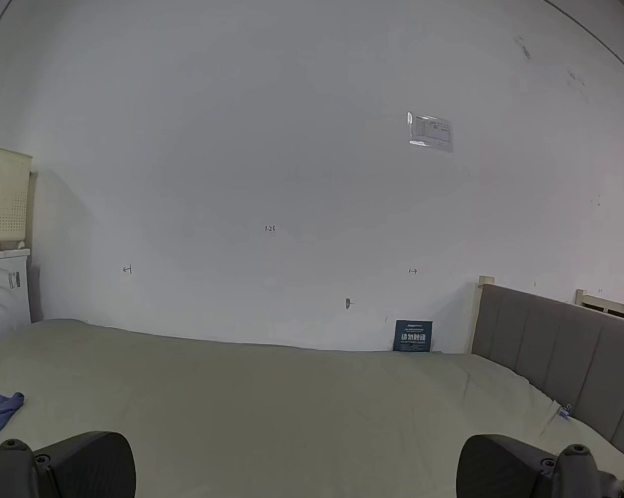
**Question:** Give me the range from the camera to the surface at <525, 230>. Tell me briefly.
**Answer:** Depth: 122.2 centimeters.

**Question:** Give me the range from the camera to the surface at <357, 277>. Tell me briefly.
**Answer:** Depth: 117.4 centimeters.

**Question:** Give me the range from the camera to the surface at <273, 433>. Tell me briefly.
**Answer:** Depth: 50.6 centimeters.

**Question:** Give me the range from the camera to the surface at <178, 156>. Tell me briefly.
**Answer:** Depth: 114.5 centimeters.

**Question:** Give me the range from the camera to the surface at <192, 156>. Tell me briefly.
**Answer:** Depth: 114.7 centimeters.

